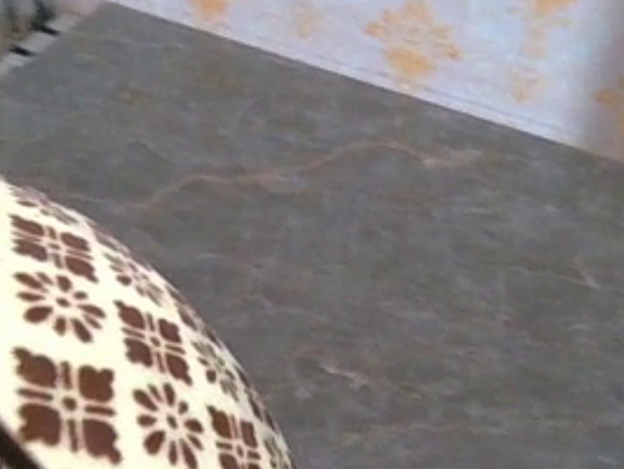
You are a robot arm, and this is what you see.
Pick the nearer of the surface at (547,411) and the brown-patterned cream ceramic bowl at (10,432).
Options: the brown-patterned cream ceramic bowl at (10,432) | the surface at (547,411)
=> the brown-patterned cream ceramic bowl at (10,432)
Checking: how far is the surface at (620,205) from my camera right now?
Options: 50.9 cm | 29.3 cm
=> 50.9 cm
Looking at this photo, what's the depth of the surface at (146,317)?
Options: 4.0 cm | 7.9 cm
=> 7.9 cm
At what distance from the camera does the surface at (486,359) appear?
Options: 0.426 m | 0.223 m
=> 0.426 m
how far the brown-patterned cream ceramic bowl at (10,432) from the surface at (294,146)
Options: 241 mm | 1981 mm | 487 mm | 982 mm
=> 487 mm
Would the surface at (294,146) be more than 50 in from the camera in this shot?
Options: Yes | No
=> No
